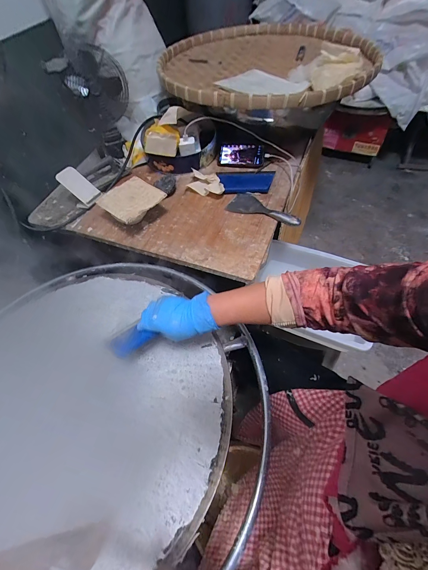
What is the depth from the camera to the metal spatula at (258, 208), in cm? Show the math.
Edge pixels: (227, 204), (301, 221)
Actual span across the line of sight ≈ 22.5 cm
Span in pixels = √((301 - 227)² + (221 - 204)²) = 76 px
Focal length ≈ 270 px
Depth = focal length × actual span / span in pixels = 270 × 22.5 / 76 = 79.9 cm
